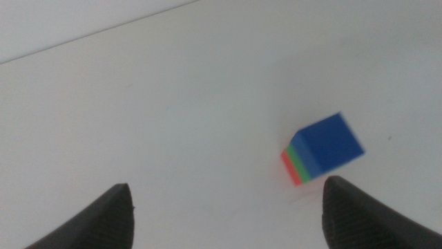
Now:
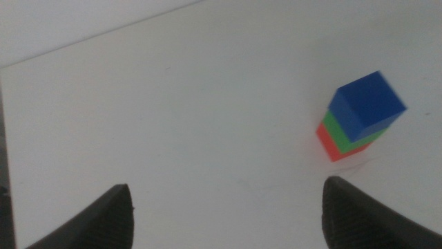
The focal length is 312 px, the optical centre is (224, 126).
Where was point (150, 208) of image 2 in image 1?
hidden
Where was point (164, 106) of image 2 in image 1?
[128, 123]
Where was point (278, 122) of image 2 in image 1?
[244, 144]
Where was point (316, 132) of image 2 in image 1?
[281, 156]
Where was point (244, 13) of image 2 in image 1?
[212, 24]
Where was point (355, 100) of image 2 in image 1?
[314, 143]
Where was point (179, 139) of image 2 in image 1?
[142, 160]
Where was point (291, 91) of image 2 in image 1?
[257, 111]
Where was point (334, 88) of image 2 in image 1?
[300, 109]
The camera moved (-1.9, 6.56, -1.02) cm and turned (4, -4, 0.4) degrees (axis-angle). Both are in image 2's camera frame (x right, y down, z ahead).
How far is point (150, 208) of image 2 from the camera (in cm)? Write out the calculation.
In image 1: hidden, so can't triangulate
Depth by eye: about 45.8 cm
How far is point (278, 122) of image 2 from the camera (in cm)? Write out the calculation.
In image 1: (244, 144)
Lens distortion: small
Corrected for the turn = (244, 144) rotated by (-4, 4, -0.4) degrees = (266, 166)
Parallax in y = 166 - 122 = 44 px
Pixels from centre = 166 - 126 = 40 px
Depth = (focal length * move down - pixels from centre * move ahead) / parallax = (312 * 6.56 - 40 * (-1.02)) / 44 = (2046.72 - (-40.8)) / 44 = 2087.52 / 44 = 47.4 cm
